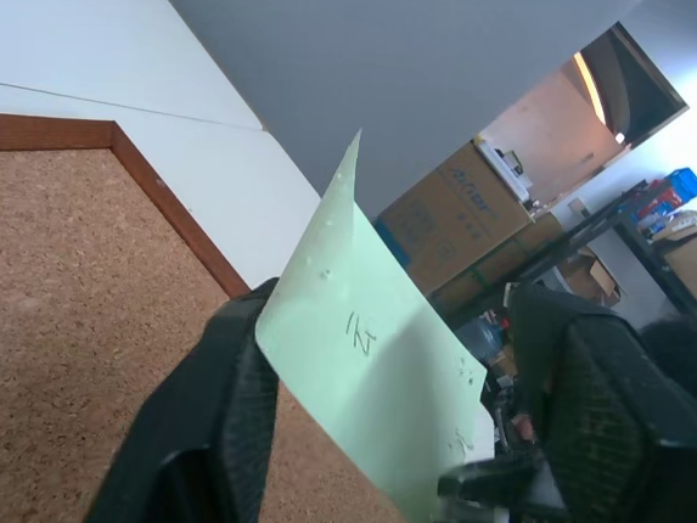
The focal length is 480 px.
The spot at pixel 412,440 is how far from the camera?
The spot at pixel 412,440 lies at roughly 9.6 cm from the camera.
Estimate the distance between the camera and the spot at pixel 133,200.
From where the picture was taken, the spot at pixel 133,200 is about 23.6 cm away.
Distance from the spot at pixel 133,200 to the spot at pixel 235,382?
The spot at pixel 133,200 lies at a distance from the spot at pixel 235,382 of about 20.0 cm.
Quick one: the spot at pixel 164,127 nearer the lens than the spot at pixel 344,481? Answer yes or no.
No.
